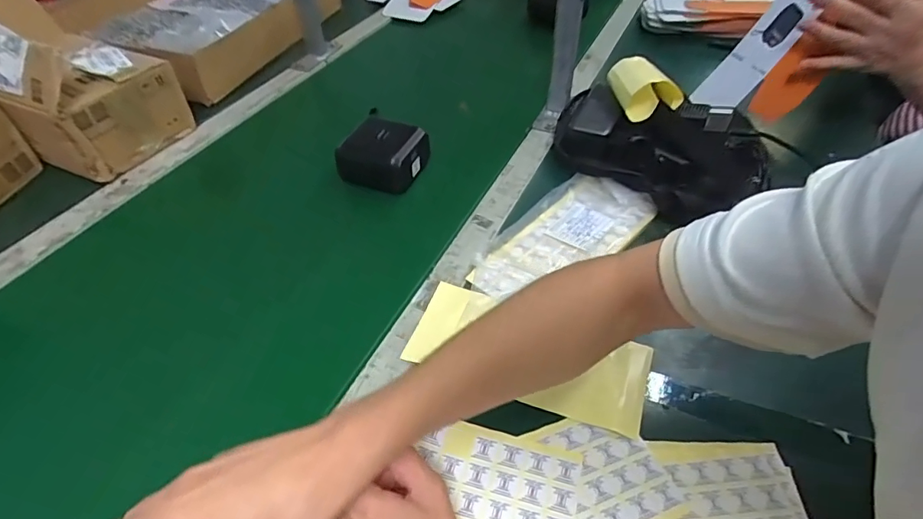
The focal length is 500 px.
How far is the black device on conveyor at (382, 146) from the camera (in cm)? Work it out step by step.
Edges: (345, 138), (422, 171)
Physical size ≈ 10.5 cm
Apparent size = √((422 - 345)² + (171 - 138)²) = 84 px
Distance from the camera = focal length · physical size / apparent size = 500 · 10.5 / 84 = 62.5 cm
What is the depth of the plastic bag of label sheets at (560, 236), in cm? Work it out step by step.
Edges: (479, 291), (632, 190)
Physical size ≈ 20.0 cm
Apparent size = √((632 - 479)² + (291 - 190)²) = 183 px
Distance from the camera = focal length · physical size / apparent size = 500 · 20.0 / 183 = 54.6 cm
